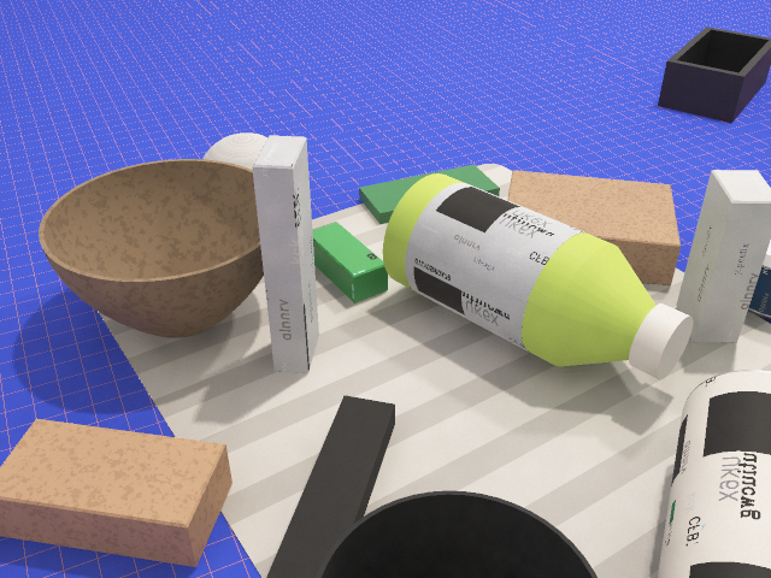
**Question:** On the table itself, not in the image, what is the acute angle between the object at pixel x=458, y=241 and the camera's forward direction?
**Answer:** 47 degrees.

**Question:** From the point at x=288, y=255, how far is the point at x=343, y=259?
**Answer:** 3.4 inches.

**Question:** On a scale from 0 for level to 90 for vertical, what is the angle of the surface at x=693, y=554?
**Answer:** 47 degrees.

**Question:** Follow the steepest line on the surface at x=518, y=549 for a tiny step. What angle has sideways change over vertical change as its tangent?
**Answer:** 1 degree.

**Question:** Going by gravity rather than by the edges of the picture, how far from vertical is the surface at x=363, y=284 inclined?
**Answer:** 0 degrees.

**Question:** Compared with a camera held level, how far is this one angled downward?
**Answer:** 36 degrees.

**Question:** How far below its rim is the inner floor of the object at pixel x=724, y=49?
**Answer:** 1.2 inches.

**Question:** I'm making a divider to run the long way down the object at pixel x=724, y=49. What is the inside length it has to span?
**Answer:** 3.4 inches.

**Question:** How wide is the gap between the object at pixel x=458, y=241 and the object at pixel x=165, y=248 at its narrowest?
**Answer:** 2.0 inches.

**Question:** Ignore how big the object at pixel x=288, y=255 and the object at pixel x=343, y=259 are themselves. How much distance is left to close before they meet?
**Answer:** 1.2 inches.

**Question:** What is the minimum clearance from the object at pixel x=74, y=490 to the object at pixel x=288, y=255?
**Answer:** 2.7 inches.

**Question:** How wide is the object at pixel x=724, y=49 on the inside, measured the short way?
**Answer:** 1.8 inches.

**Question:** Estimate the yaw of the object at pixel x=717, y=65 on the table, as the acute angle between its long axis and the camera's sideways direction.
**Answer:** 55 degrees.

